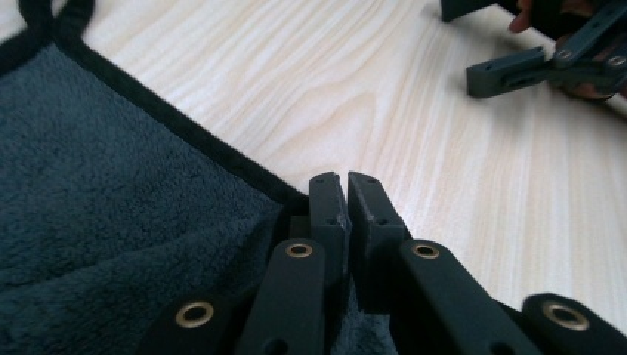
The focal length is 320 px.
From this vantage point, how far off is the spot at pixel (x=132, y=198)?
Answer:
I'd say 11 cm.
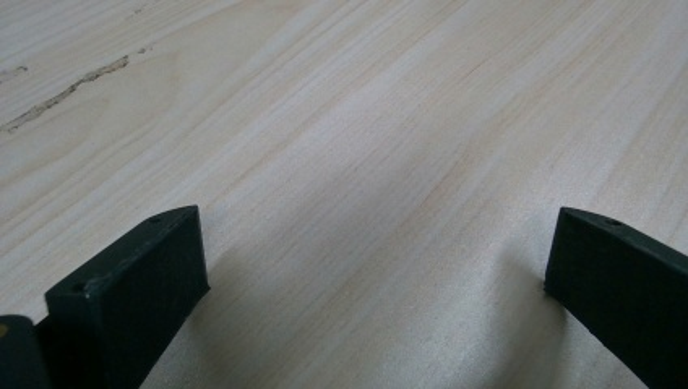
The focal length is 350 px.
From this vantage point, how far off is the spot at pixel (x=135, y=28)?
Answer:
I'd say 14 cm.
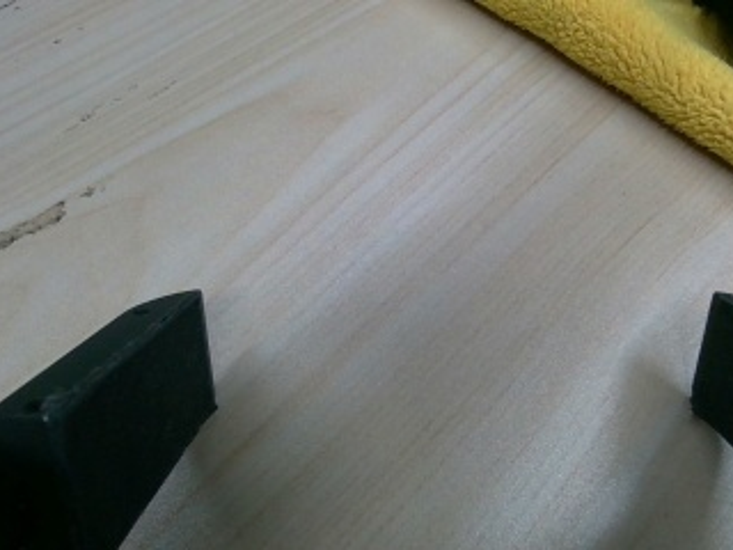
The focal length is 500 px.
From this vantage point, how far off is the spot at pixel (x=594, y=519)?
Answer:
I'd say 8 cm.
